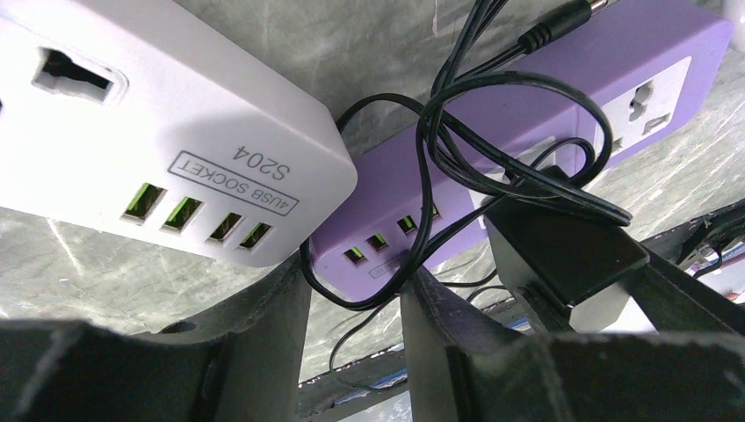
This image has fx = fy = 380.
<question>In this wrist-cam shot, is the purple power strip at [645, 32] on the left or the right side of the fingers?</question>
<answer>Right</answer>
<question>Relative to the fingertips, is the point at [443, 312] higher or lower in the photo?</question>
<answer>Lower</answer>
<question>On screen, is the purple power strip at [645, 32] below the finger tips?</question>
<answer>No</answer>
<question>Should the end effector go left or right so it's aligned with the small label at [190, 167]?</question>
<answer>Left</answer>
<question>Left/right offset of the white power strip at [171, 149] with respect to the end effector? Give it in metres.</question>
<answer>Left by 0.038 metres</answer>
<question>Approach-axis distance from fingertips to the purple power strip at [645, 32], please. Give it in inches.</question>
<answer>1.7 inches</answer>
